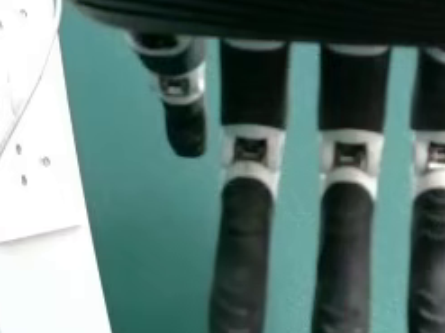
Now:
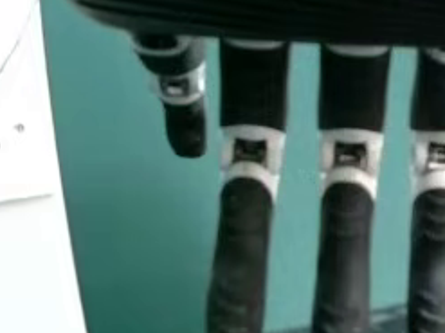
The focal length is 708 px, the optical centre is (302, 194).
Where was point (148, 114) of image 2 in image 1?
hidden
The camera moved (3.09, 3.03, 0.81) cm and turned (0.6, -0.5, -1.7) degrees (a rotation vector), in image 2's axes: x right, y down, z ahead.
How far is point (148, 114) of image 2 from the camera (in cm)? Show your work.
Same point in image 1: hidden, so can't triangulate
Estimated depth ≈ 66.5 cm
